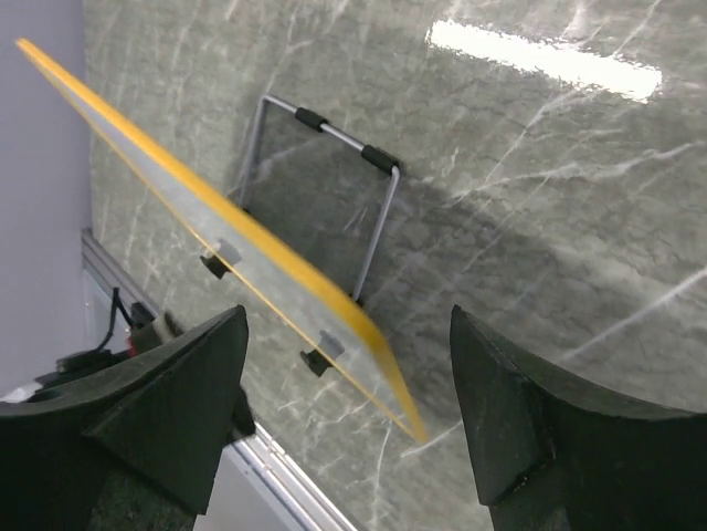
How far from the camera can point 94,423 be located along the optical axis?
6.6 centimetres

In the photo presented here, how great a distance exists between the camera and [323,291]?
0.123 m

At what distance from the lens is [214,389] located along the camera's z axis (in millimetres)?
117

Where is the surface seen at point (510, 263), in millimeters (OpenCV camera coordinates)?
(86, 0, 250)

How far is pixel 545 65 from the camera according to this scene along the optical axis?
21.6cm

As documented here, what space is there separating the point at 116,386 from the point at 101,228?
0.687m

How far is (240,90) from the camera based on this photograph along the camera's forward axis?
0.374 metres

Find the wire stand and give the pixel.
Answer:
(384, 211)

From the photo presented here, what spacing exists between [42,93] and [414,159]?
57.4cm

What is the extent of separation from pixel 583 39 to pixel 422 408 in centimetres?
24.7

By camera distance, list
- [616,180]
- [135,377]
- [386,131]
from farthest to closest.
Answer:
[386,131]
[616,180]
[135,377]

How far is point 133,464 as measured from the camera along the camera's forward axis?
0.250 feet

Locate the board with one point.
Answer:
(260, 264)

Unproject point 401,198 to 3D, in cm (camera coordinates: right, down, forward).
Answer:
(2.6, -4.3, 29.0)

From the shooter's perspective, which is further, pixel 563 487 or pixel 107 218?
pixel 107 218

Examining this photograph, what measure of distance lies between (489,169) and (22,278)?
750mm

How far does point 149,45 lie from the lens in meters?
0.457

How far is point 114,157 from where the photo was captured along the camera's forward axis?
22.60 inches

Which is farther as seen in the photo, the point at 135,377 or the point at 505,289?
the point at 505,289
